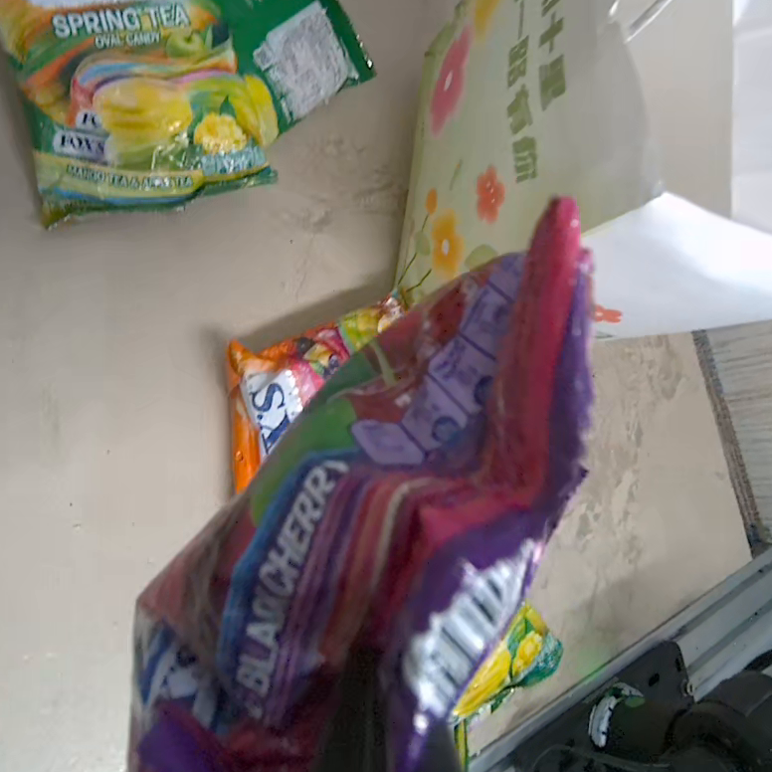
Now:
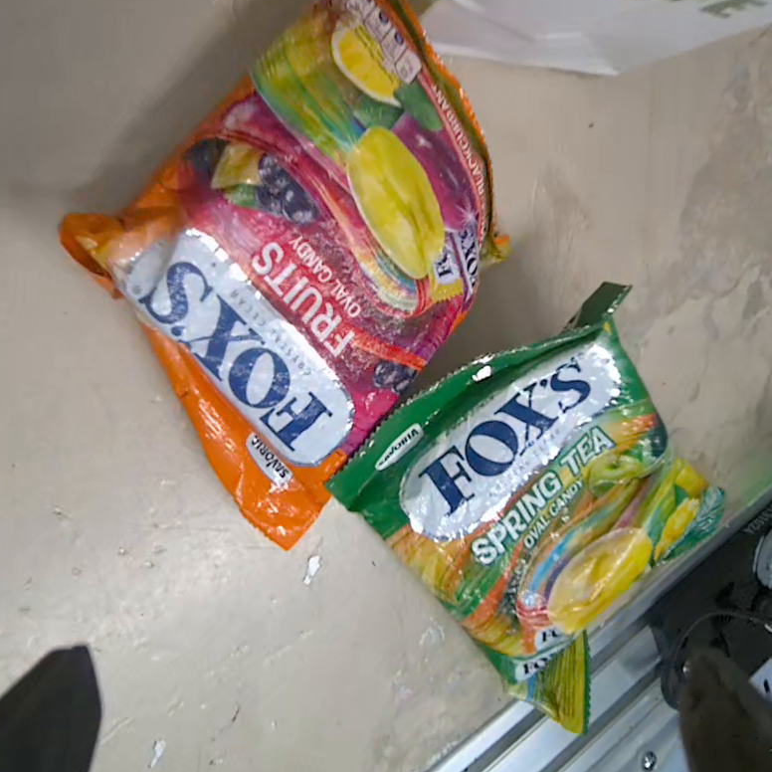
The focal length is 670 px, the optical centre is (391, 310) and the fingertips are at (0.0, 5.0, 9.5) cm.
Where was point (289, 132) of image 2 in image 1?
[347, 350]
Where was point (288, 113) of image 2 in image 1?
[350, 343]
